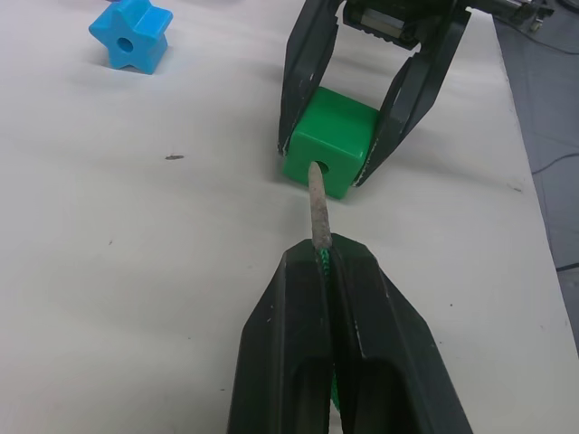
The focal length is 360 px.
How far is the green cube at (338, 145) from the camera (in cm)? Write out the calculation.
Real span ~ 2.7 cm
Endpoints: (295, 127), (365, 157)
Span in the image = sqrt((365 - 295)**2 + (157 - 127)**2) = 76 px
Depth = focal length * real span / span in the image = 360 * 2.7 / 76 = 12.8 cm
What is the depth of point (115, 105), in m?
0.17
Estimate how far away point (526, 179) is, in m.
0.17
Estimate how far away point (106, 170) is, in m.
0.14
